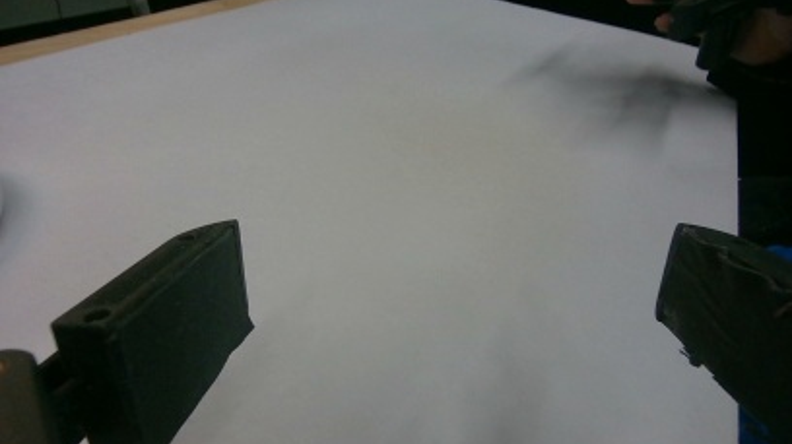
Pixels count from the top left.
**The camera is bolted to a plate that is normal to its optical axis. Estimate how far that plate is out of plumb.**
43°.

